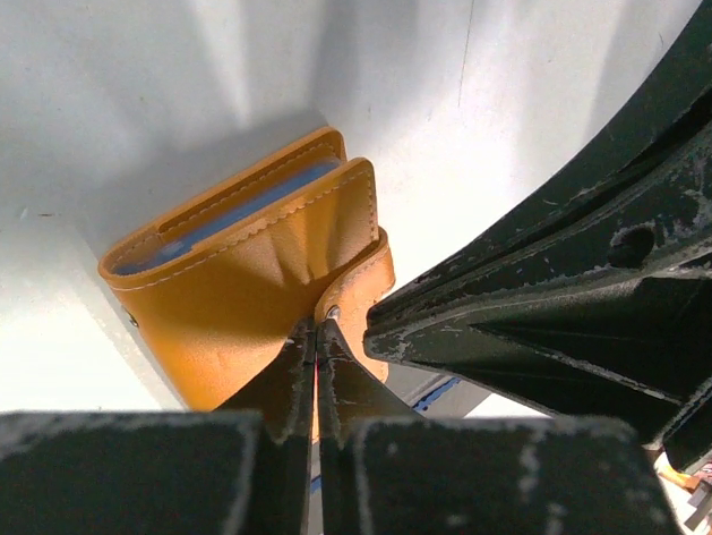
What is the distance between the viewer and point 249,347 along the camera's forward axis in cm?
13.8

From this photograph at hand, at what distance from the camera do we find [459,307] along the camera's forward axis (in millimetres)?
124

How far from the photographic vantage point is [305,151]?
135 mm

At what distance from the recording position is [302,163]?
13.6 cm

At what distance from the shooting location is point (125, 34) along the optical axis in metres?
0.09

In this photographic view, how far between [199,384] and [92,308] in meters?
0.04

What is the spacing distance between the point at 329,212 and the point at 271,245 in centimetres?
2.0

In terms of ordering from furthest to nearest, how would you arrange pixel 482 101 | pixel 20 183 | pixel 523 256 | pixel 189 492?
pixel 482 101 > pixel 523 256 > pixel 20 183 > pixel 189 492

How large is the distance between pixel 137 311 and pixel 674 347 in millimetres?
127

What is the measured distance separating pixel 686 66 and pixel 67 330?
0.491ft

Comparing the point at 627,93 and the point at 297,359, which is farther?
the point at 627,93

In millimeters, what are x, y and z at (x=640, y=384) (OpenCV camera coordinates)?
(66, 28, 118)

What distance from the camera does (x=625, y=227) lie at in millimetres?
99

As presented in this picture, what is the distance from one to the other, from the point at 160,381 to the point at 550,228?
119 mm

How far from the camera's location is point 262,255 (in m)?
0.13

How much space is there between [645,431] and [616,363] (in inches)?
0.90

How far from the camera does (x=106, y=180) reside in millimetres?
106

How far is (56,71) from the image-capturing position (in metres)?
0.09

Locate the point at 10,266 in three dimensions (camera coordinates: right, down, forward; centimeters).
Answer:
(-7.6, 0.0, 10.1)

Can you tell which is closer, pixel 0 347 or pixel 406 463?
pixel 406 463

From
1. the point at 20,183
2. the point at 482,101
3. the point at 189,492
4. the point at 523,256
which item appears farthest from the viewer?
the point at 482,101

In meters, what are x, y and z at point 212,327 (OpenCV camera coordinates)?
(-0.038, 0.016, 0.126)

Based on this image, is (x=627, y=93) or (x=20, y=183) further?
(x=627, y=93)
